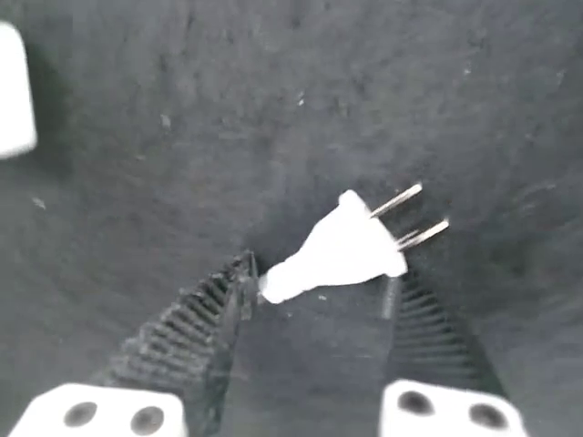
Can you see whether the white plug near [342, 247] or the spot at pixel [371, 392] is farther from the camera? the spot at pixel [371, 392]
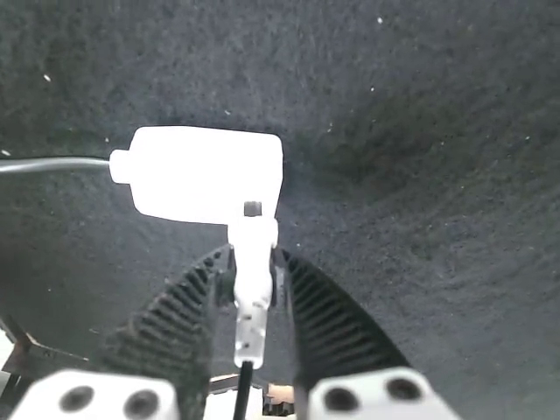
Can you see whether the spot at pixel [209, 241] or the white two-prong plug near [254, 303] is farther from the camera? the spot at pixel [209, 241]
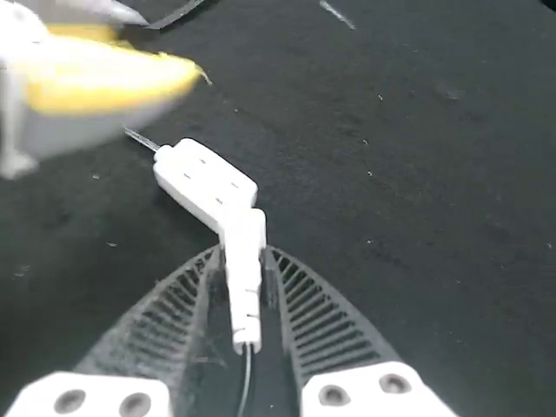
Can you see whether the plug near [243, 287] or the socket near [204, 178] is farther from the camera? the socket
